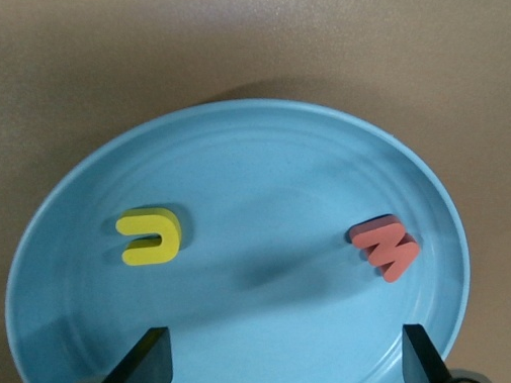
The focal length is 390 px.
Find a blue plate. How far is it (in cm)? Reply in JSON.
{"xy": [240, 349], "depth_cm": 20.1}
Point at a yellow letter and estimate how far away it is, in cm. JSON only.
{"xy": [172, 235], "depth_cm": 16.5}
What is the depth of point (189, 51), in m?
0.152
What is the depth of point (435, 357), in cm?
12.2
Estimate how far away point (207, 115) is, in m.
0.141
